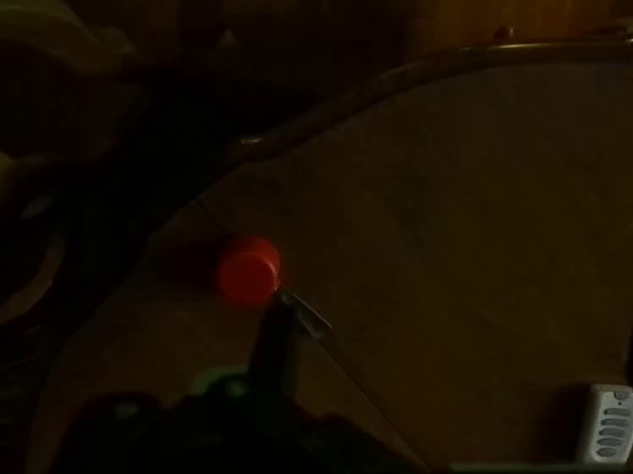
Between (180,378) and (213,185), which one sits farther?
(180,378)

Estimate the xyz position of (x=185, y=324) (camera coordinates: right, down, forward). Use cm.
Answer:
(-12.0, 8.1, 57.4)

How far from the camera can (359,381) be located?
590mm

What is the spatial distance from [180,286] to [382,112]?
235mm

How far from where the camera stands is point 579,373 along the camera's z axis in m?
0.582

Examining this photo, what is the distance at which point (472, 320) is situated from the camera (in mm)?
568

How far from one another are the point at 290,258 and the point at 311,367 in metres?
0.112

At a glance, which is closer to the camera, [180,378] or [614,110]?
[614,110]

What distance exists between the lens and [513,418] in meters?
0.601

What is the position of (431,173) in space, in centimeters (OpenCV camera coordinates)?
(9.8, -5.4, 52.8)

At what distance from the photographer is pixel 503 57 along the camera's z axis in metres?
0.497

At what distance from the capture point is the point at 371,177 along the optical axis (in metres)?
0.531

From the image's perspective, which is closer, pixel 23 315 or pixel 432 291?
pixel 432 291

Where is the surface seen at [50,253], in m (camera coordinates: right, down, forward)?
(-0.326, 0.020, 0.776)

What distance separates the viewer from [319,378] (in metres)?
0.589

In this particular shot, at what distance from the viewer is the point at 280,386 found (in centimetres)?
12.5

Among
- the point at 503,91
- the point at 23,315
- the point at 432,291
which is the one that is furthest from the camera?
the point at 23,315

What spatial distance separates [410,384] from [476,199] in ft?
0.625

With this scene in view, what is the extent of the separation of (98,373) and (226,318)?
0.446ft

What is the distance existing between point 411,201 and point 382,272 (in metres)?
0.070

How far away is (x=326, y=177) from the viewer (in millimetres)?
533

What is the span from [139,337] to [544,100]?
412 mm

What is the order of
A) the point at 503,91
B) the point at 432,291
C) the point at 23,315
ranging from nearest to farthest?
the point at 503,91 → the point at 432,291 → the point at 23,315
